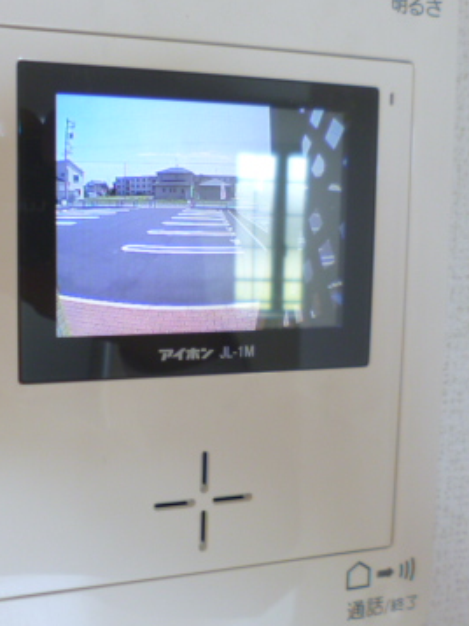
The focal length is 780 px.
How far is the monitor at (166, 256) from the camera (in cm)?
18.6
